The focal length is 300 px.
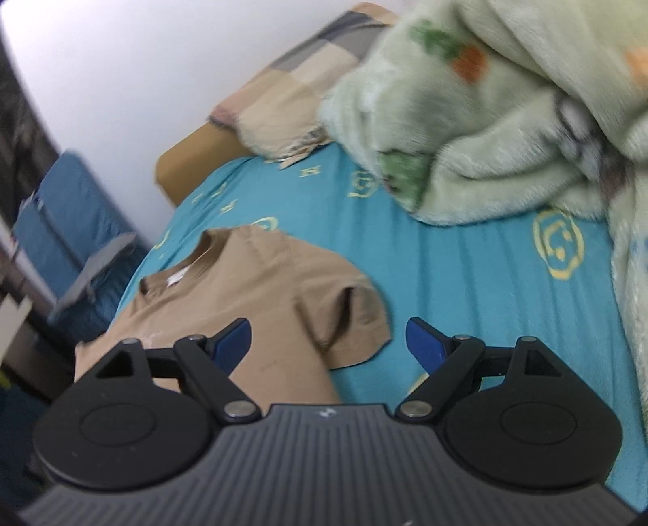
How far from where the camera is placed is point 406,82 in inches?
9.64

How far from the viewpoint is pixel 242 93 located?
0.786 m

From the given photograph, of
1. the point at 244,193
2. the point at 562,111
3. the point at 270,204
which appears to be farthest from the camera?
the point at 244,193

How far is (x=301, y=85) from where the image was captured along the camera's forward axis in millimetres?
722

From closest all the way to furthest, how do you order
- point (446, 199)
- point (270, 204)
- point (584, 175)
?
1. point (584, 175)
2. point (446, 199)
3. point (270, 204)

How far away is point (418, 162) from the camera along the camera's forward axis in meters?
0.288

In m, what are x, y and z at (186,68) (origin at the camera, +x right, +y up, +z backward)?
(-0.516, 0.657, -0.852)

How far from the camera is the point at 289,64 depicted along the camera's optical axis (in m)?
0.763

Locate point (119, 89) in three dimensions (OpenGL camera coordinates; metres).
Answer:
(-0.821, 0.628, -0.836)

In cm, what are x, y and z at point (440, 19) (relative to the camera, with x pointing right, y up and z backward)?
(9.8, 20.5, -19.6)

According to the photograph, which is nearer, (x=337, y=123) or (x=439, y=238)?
(x=439, y=238)

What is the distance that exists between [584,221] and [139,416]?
0.324 meters

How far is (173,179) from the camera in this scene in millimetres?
944

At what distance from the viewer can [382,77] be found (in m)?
0.273

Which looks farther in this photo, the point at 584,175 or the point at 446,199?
the point at 446,199

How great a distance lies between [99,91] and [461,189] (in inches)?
51.93

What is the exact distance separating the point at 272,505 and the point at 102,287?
45.24 inches

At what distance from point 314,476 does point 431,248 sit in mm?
270

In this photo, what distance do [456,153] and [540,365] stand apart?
0.242 meters

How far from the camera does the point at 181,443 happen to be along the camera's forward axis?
0.143 ft

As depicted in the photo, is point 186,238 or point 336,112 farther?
point 186,238

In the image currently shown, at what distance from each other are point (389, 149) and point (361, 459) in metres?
0.289

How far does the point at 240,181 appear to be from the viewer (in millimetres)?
733
